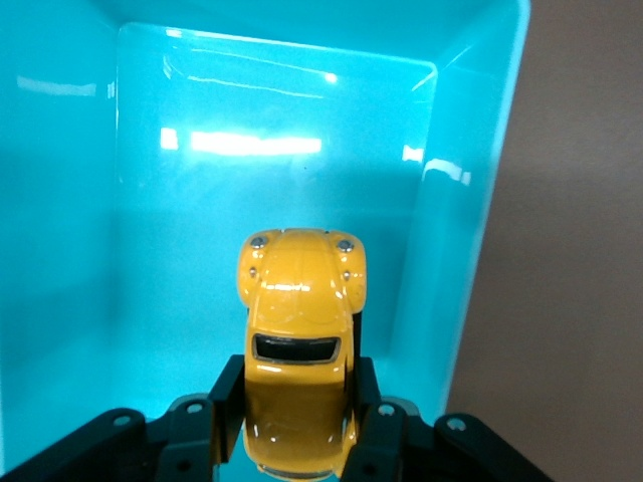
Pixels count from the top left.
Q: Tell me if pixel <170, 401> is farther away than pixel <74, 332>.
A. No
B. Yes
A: B. Yes
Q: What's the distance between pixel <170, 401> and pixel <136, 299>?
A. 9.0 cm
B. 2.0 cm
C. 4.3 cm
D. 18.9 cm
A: A. 9.0 cm
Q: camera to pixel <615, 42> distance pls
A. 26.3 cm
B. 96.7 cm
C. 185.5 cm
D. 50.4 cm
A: A. 26.3 cm
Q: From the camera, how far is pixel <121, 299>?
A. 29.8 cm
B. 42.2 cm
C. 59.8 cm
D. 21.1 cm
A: A. 29.8 cm
